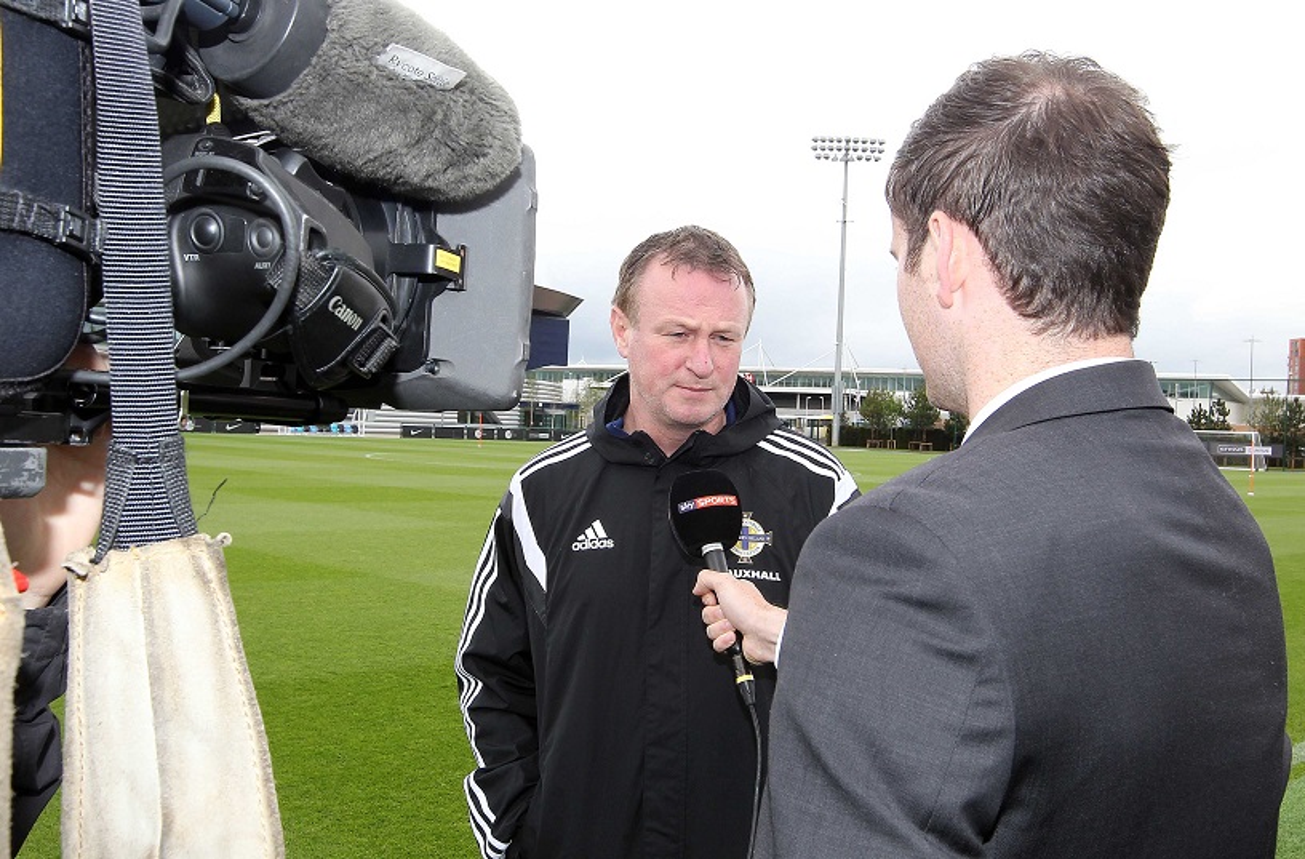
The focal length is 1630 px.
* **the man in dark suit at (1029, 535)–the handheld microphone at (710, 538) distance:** 0.806 m
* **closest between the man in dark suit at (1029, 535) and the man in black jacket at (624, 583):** The man in dark suit
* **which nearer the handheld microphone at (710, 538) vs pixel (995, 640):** Pixel (995, 640)
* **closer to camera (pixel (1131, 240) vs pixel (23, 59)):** Pixel (23, 59)
